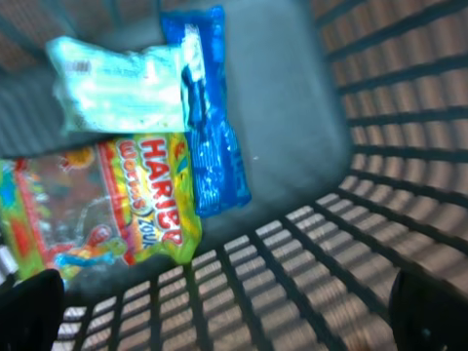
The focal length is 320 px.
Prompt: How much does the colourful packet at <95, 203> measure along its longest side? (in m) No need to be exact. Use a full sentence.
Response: Measured end to end, the colourful packet at <95, 203> is approximately 0.18 metres.

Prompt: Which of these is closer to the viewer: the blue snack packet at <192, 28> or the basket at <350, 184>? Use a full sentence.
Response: The blue snack packet at <192, 28> and the basket at <350, 184> differ in depth, and the closer of them is the blue snack packet.

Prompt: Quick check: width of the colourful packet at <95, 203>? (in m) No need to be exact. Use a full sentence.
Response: The width of the colourful packet at <95, 203> is 0.11 metres.

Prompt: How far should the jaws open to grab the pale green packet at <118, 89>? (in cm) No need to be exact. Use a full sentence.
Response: The pale green packet at <118, 89> is approximately 7 centimetres in width.

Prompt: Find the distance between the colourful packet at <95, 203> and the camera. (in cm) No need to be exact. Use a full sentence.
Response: Seen from the camera, the colourful packet at <95, 203> lies at a depth of 30 centimetres.

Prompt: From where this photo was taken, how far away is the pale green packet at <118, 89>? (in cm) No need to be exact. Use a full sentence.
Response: Seen from the camera, the pale green packet at <118, 89> lies at a depth of 29 centimetres.

